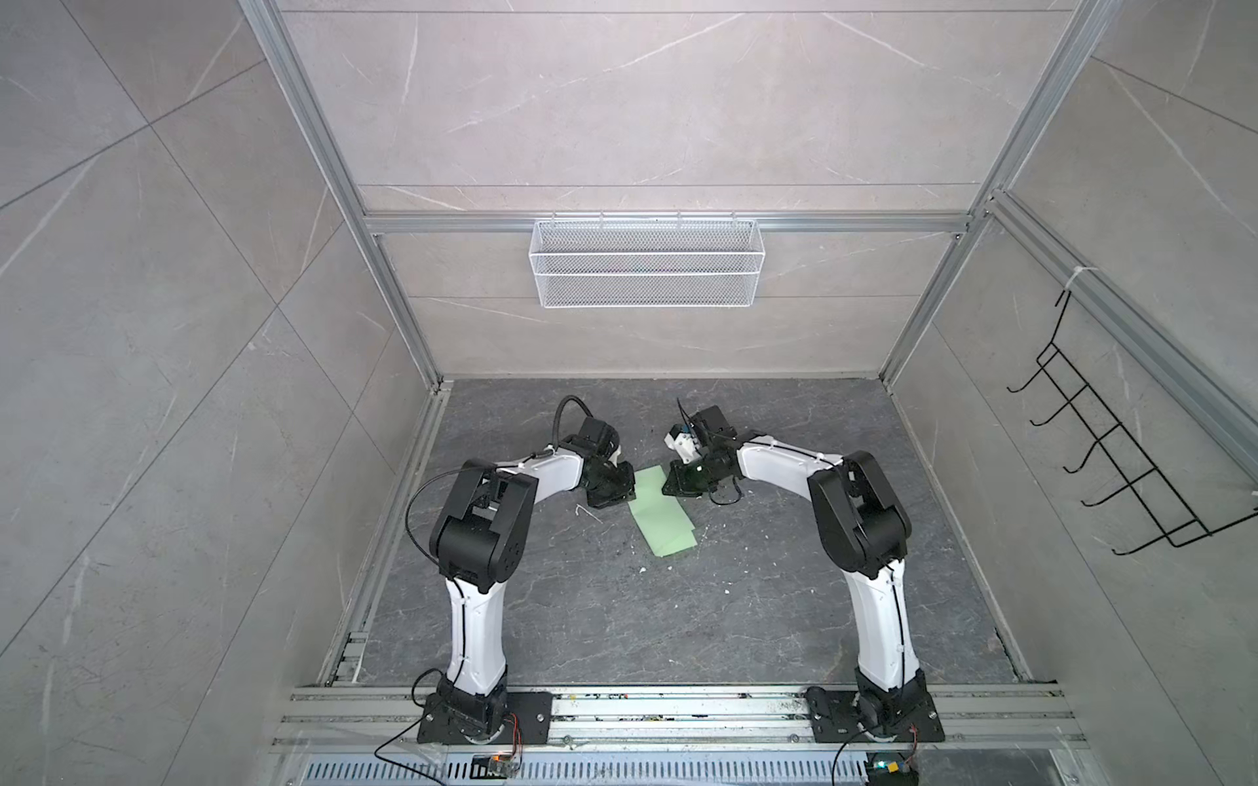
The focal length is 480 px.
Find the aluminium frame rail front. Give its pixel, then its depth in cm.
(335, 718), 76.0 cm
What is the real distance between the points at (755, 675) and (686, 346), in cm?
73.9
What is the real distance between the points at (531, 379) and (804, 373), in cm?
72.3
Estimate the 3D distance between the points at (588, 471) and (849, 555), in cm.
40.0
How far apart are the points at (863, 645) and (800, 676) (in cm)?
18.3
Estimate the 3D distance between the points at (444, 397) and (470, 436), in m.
0.176
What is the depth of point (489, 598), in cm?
57.0
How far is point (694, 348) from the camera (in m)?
1.212
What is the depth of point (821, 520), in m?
0.597
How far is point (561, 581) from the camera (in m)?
0.894
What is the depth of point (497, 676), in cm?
65.6
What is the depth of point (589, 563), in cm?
91.6
